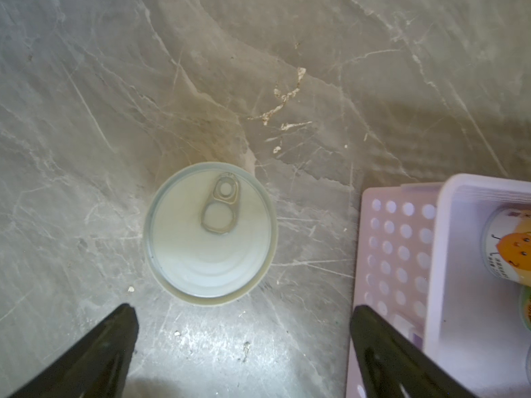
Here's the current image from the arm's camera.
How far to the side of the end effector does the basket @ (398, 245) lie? Right by 11.4 centimeters.
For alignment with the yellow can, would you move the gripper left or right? Left.
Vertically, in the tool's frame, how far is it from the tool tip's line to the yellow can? Up by 0.9 centimeters.
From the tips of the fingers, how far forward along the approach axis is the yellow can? 4.1 centimeters.
